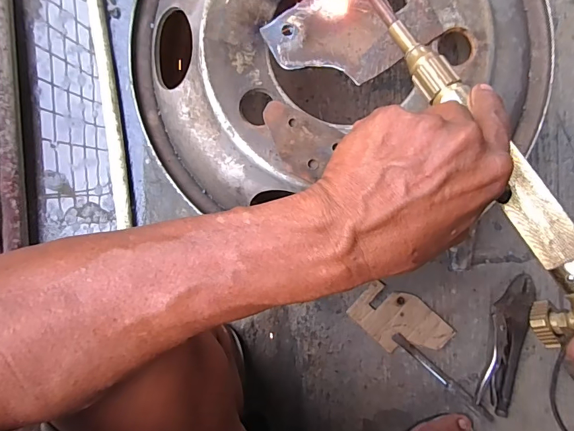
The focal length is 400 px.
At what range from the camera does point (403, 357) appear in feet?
2.039

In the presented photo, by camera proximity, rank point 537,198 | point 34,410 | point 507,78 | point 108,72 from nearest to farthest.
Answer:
point 34,410
point 537,198
point 507,78
point 108,72

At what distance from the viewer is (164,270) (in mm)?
192

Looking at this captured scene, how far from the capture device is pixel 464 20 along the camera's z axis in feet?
1.236

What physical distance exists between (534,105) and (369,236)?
339 mm

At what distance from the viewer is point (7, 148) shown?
1.845 ft

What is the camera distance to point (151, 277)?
190 millimetres

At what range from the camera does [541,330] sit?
24.5 centimetres

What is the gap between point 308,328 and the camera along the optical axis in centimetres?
62.1

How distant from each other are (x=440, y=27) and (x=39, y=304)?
387 millimetres

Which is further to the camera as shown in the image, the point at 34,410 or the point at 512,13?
the point at 512,13

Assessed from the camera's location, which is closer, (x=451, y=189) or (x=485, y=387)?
(x=451, y=189)

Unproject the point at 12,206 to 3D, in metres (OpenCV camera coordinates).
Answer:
(-0.394, -0.013, 0.570)

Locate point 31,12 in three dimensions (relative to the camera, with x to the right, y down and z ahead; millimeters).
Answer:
(-379, -300, 590)

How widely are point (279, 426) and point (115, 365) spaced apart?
1.626 ft

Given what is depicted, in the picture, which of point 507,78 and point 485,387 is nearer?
point 507,78

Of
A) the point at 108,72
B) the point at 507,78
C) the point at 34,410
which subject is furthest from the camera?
the point at 108,72

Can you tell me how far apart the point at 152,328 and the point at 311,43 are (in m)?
0.293

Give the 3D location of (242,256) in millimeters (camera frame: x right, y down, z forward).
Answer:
(-22, 21, 198)

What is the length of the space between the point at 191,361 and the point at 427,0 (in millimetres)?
372

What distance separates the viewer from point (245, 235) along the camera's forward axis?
0.662 feet

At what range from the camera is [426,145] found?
19.5 cm

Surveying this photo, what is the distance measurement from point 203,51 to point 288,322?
0.413 metres
